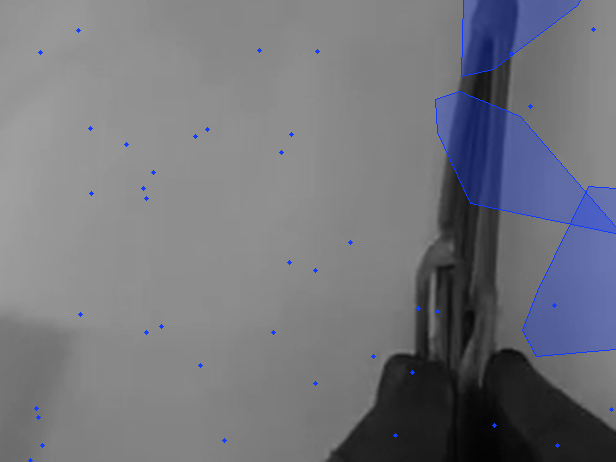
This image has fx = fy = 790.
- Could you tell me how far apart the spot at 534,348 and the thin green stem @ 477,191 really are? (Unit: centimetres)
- 2.5 cm or so.
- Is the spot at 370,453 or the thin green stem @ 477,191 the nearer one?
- The spot at 370,453 is nearer the lens.
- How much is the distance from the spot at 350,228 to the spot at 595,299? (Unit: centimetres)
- About 3.8 cm, straight-line.
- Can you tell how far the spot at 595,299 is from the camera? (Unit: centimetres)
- About 11.2 cm from the camera.
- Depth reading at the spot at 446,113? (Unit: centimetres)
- Roughly 12.3 cm.
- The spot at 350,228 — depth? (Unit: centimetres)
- 12.2 cm or so.
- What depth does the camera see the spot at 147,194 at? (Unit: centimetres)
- 13.0 cm, roughly.
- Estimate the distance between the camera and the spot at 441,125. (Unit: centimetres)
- 12.3 cm or so.
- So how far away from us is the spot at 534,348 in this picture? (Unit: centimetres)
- I'd estimate 11.2 cm.
